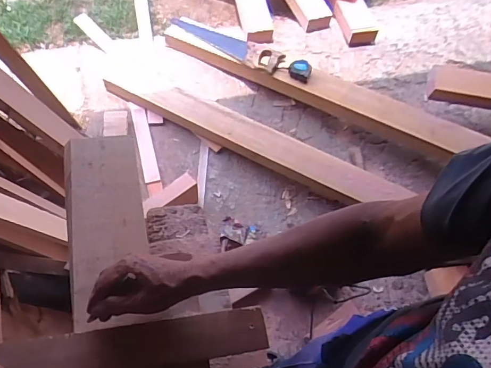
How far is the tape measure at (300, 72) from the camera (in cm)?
160.5
